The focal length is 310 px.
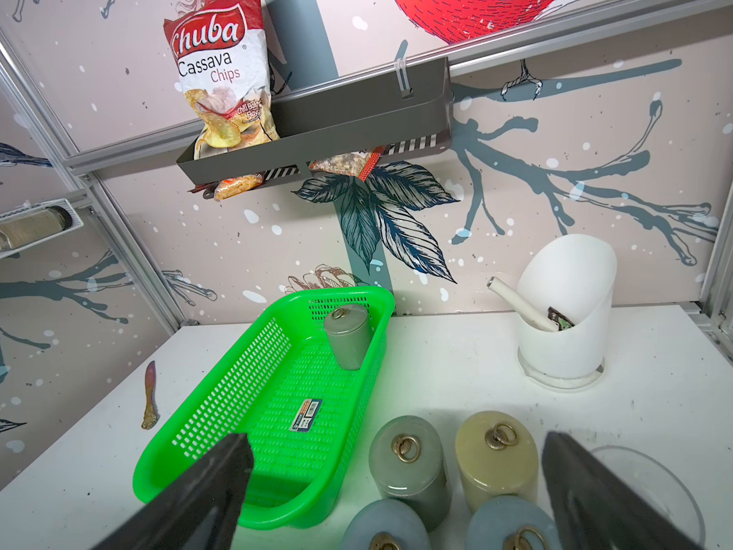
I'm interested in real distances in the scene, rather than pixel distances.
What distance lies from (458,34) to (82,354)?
94.8cm

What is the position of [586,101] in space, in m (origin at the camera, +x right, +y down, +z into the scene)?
(0.334, -0.245, 0.435)

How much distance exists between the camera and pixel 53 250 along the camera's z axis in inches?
27.70

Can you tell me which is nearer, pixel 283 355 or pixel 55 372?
pixel 283 355

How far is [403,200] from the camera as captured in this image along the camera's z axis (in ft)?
1.953

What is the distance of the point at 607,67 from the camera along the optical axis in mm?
408

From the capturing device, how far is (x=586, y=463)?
0.073 meters

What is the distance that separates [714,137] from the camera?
40.8 cm

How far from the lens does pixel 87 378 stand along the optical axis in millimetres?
741

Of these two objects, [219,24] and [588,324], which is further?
[219,24]

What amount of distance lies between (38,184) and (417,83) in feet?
2.547

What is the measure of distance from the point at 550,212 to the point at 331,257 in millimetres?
448

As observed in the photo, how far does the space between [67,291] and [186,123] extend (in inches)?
17.52

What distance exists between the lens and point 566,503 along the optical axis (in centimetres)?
7.9

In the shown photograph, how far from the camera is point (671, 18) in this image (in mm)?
323

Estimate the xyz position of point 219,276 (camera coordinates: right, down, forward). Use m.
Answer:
(-0.367, 0.002, 0.818)

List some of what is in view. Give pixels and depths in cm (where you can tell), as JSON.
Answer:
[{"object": "green basket", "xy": [219, 404], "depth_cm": 49.8}, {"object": "clear glass dish", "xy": [642, 481]}]

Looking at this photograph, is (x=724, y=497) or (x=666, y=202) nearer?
(x=724, y=497)
